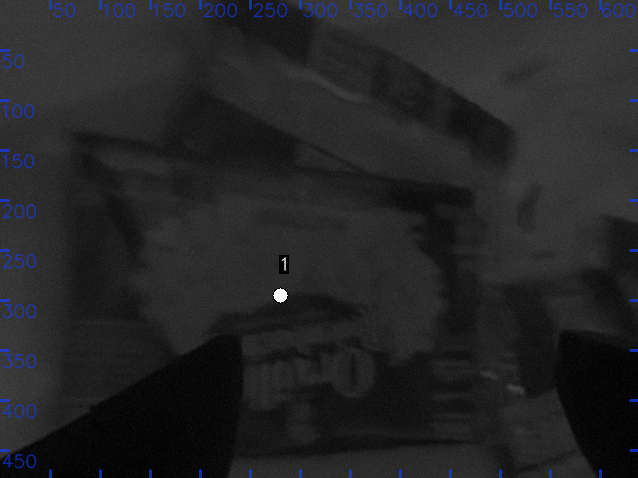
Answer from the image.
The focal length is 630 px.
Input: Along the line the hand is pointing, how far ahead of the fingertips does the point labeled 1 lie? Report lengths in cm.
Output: Roughly 11.6 cm.
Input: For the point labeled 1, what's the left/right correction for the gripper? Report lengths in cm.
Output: Left by 3.3 cm.
